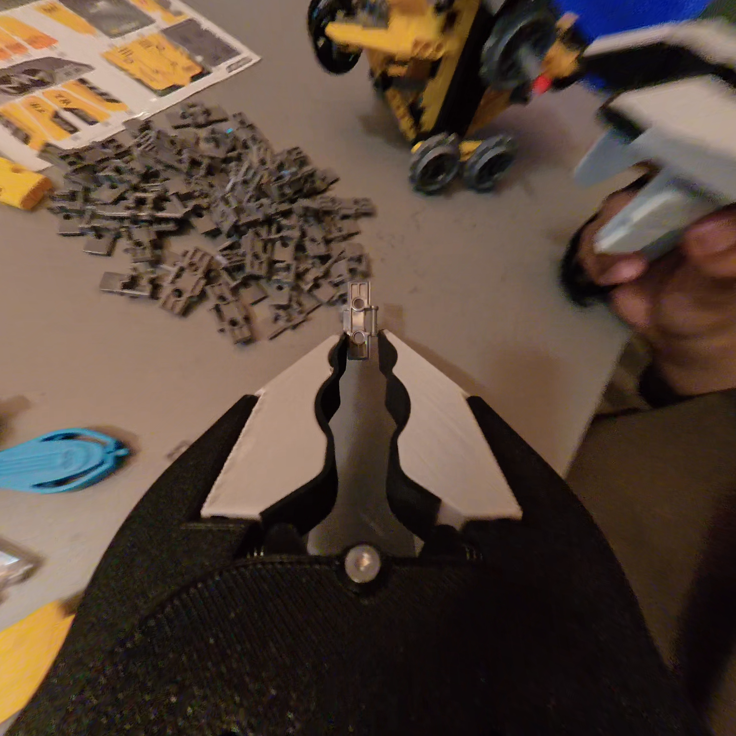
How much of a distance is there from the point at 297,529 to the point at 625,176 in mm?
416

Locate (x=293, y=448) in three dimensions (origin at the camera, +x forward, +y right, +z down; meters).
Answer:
(0.078, -0.019, 0.020)

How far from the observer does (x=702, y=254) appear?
5.59 inches

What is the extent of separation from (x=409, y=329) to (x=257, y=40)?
0.934 ft

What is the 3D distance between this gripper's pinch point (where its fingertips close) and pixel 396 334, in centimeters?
4.5

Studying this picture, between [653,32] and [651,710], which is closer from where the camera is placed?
[651,710]

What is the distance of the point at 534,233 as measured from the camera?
0.252m

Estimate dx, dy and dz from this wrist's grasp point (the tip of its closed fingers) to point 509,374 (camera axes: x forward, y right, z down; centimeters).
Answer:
(4.8, 9.2, 1.9)

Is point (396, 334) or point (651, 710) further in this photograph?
point (396, 334)

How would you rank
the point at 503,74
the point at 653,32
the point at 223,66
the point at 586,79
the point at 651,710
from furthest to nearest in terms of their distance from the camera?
the point at 586,79 > the point at 223,66 > the point at 503,74 > the point at 653,32 > the point at 651,710

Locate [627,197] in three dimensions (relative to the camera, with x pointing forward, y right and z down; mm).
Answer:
(180, 151, -99)

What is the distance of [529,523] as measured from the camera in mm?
62

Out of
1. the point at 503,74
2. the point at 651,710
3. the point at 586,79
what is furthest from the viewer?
the point at 586,79

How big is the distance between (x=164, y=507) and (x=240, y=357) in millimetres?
112

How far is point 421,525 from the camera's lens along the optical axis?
7.2cm

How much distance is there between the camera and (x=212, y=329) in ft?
0.553

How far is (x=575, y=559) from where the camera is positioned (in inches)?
2.22

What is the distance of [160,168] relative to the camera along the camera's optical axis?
182mm

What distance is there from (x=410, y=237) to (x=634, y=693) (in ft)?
0.747

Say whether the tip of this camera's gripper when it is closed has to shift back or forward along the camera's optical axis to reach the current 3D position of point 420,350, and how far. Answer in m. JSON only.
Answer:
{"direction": "forward", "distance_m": 0.040}

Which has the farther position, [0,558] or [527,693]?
[0,558]

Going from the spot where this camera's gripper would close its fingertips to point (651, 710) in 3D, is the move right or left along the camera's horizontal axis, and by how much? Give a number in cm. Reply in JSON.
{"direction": "right", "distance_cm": 3.6}

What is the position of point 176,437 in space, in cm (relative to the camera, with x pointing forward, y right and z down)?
(14.7, -9.1, 3.3)

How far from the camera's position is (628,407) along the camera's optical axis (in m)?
0.240

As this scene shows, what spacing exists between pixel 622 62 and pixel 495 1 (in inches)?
3.39

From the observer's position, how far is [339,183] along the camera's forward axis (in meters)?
0.225

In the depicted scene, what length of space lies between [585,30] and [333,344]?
1.531 ft
